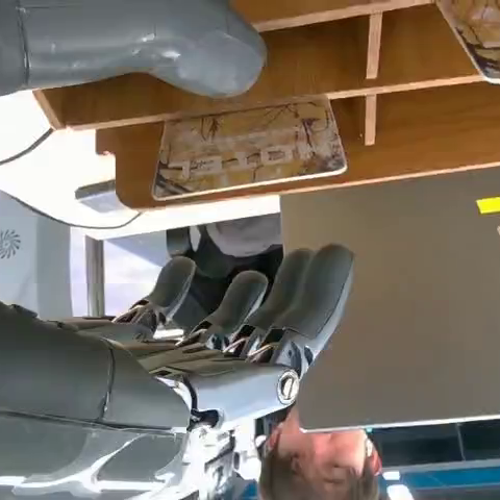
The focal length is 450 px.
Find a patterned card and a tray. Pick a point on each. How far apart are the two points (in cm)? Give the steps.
Patterned card: pixel (248, 146), depth ≈ 13.5 cm
Tray: pixel (368, 78), depth ≈ 14.3 cm
Gap in the image plane ≈ 4.5 cm
Depth gap = 14.3 − 13.5 = 0.8 cm
Distance = √(gap in the image plane² + depth gap²) = √(4.5² + 0.8²) = 4.6 cm
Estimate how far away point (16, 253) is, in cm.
138.5
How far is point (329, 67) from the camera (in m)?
0.147
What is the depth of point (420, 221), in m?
0.326
